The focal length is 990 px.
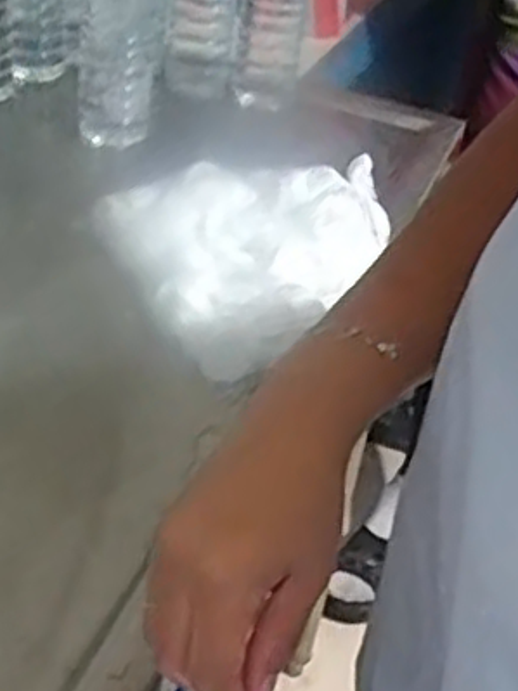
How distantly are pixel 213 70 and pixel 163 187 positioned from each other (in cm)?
24.2

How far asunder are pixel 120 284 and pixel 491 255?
37.4 cm

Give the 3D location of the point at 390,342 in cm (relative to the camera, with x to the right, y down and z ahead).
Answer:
(5.6, -0.1, 42.3)

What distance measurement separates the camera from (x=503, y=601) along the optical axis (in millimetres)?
287

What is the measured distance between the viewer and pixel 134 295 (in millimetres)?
681

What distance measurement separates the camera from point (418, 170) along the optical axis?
0.934m

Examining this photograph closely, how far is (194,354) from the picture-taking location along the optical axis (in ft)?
2.080

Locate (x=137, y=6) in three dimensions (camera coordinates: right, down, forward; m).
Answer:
(-0.107, -0.300, 0.880)

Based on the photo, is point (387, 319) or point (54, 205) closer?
point (387, 319)

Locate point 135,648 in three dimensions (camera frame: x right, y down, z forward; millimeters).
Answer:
(-58, 142, 458)

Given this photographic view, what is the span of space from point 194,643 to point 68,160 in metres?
0.596

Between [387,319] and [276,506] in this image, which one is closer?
[276,506]

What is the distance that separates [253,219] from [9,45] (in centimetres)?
32.3

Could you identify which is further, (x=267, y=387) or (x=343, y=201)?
(x=343, y=201)

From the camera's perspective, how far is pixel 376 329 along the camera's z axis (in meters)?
0.424

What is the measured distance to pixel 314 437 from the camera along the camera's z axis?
40.2 centimetres

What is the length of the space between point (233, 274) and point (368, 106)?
388 millimetres

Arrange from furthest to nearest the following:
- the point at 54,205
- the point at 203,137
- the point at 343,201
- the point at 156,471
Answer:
the point at 203,137 → the point at 54,205 → the point at 343,201 → the point at 156,471

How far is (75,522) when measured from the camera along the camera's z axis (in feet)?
1.752

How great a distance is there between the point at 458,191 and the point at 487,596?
233 millimetres

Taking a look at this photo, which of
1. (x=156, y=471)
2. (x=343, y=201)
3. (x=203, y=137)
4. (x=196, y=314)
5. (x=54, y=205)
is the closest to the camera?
(x=156, y=471)

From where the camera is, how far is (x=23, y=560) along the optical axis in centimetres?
51.3

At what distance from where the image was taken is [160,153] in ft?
3.062
